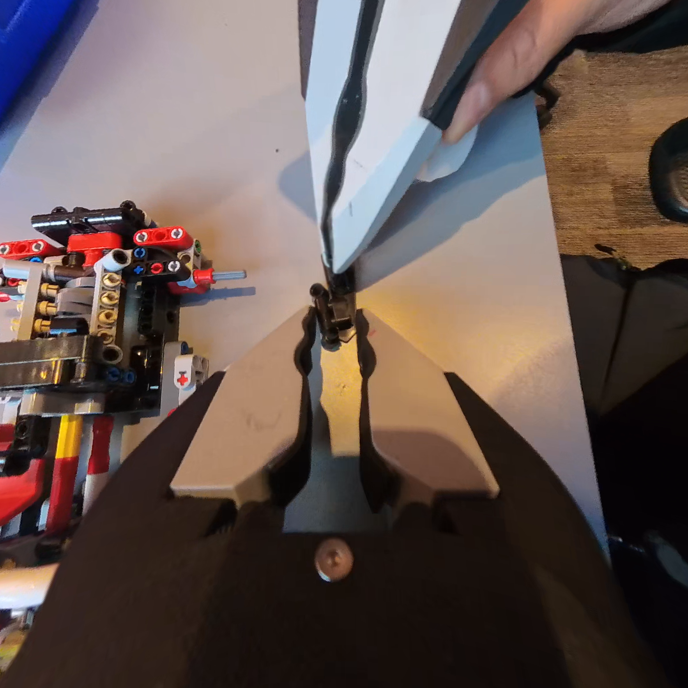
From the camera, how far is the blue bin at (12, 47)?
7.0 inches

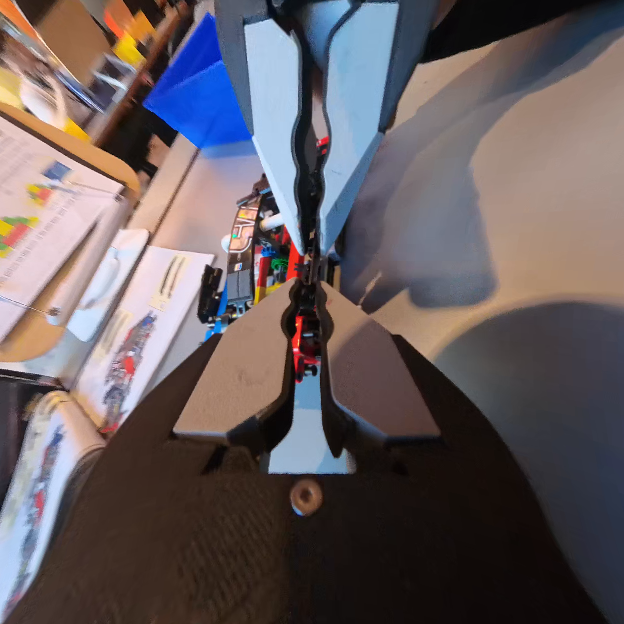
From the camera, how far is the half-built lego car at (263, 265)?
7.6 inches

